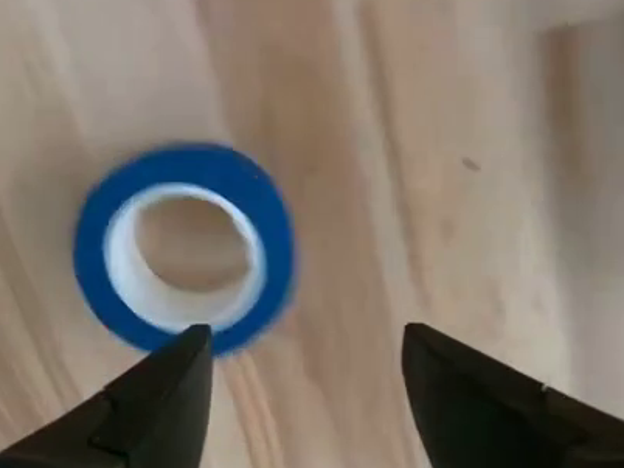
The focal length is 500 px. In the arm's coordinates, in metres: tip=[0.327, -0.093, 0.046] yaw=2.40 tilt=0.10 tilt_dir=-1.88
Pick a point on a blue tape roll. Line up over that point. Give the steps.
Blue tape roll: at (183, 247)
Going straight down, the gripper lands at: (306, 265)
Error right in the image ≈ -0.040 m
Error up in the image ≈ 0.007 m
Image right, in the arm's axes = (cos(yaw), sin(yaw)) = (cos(2.40), sin(2.40)) = (-0.737, 0.675)
Image up, in the arm's axes = (-sin(yaw), cos(yaw)) = (-0.675, -0.737)
Move = error right × image right + error up × image up = -0.040 × (-0.737, 0.675) + 0.007 × (-0.675, -0.737) = (0.025, -0.032) m
Goal = tip + move = (0.327, -0.093) + (0.025, -0.032) = (0.352, -0.125) m
Distance to move = √(0.025² + (-0.032)²) = 0.041 m
Lined up before moving (within 0.02 m)? 0.041 ≥ 0.02, so no
